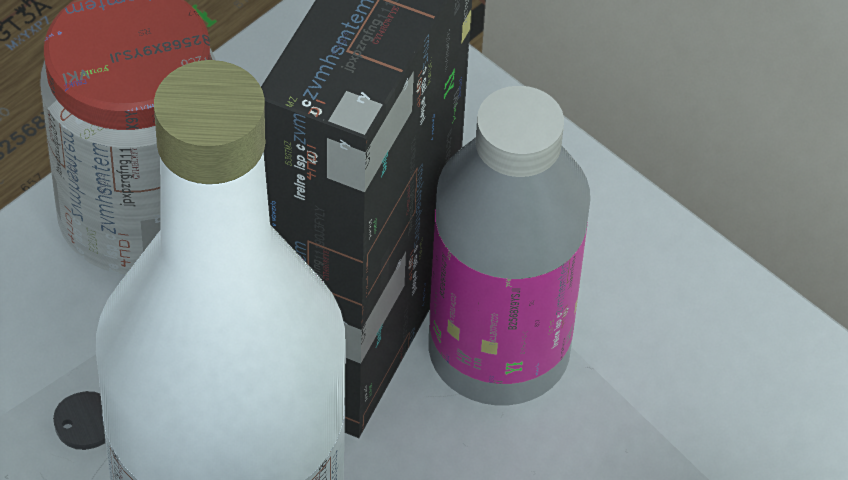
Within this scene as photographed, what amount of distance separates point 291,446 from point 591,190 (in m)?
0.31

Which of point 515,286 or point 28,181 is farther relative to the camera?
point 28,181

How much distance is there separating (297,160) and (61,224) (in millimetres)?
189

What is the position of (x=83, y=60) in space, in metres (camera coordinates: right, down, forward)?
(-0.124, -0.065, 1.028)

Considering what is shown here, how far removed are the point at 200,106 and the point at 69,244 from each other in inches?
13.54

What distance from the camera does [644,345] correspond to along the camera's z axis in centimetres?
109.0

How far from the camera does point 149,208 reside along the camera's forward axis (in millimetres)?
1062

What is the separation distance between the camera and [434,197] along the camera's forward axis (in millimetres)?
1035

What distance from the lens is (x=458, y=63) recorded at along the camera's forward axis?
39.18 inches

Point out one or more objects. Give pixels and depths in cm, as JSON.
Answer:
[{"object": "jar", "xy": [112, 118], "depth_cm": 102.1}, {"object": "bottle", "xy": [219, 312], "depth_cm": 81.6}]

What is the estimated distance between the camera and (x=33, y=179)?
2277 millimetres

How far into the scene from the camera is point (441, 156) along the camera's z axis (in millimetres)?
1022

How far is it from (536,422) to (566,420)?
0.45 inches

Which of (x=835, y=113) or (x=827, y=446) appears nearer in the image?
(x=827, y=446)

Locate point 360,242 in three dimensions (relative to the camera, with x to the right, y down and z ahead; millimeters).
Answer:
(-22, 1, 960)

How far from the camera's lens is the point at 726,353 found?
108.9 centimetres

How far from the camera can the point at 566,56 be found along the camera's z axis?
1336mm

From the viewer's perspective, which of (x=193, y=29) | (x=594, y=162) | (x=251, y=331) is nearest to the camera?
(x=251, y=331)
